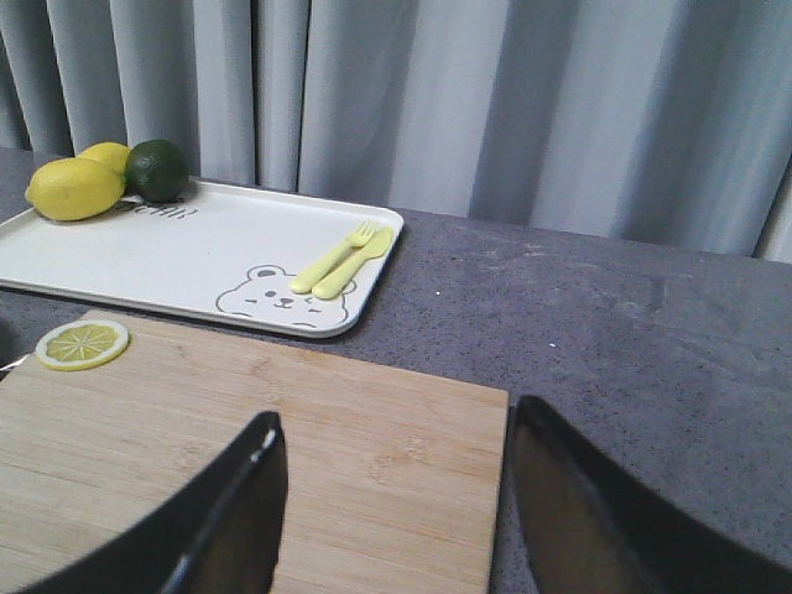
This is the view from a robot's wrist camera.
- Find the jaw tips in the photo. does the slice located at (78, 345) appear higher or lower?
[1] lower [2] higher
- 2
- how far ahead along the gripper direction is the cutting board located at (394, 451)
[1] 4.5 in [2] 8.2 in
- 2
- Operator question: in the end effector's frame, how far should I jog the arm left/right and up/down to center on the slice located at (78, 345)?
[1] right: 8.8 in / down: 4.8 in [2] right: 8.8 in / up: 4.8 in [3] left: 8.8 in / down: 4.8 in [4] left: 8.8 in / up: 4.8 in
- 3
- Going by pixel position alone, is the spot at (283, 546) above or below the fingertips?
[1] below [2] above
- 1
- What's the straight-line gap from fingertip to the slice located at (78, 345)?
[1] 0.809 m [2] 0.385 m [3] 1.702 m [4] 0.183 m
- 2
